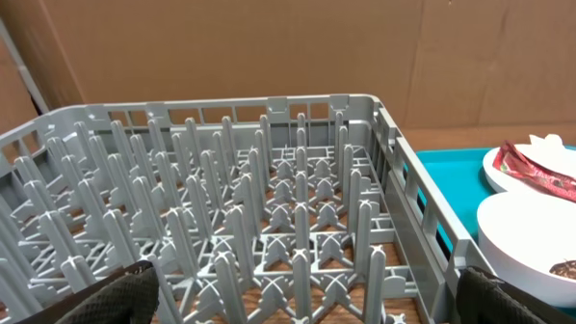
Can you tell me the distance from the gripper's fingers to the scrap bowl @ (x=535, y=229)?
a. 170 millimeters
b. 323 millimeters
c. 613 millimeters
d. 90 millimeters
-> b.
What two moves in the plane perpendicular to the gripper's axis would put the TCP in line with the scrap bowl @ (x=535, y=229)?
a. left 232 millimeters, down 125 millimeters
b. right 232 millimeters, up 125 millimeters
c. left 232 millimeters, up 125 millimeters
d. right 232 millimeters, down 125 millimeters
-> d.
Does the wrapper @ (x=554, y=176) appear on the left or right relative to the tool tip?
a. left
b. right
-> b.
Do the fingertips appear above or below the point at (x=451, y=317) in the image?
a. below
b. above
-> b.
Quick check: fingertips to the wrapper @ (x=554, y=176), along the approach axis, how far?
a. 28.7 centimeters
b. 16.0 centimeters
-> a.
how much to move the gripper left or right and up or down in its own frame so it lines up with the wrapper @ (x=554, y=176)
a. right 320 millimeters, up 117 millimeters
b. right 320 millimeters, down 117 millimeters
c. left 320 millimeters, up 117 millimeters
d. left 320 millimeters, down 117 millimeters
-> b.
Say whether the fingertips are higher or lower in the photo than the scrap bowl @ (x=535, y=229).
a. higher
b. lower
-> b.
